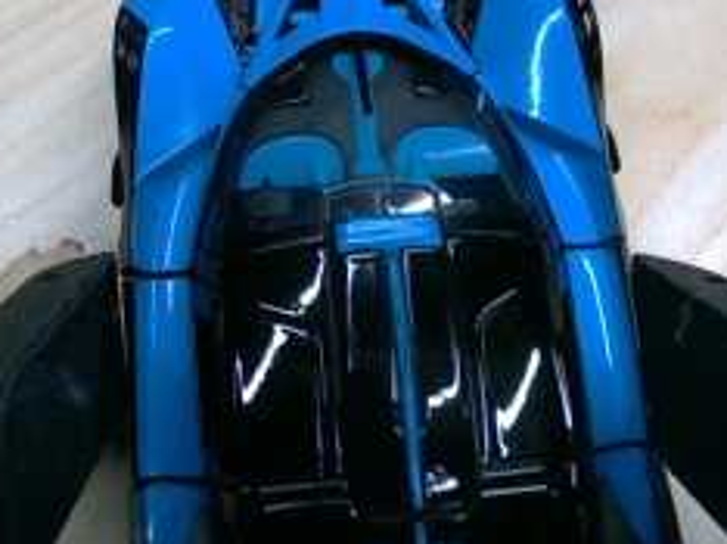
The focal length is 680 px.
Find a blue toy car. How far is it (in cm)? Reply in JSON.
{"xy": [399, 467], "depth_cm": 7.1}
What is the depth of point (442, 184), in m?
0.08
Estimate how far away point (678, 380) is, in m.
0.08
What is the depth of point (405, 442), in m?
0.07
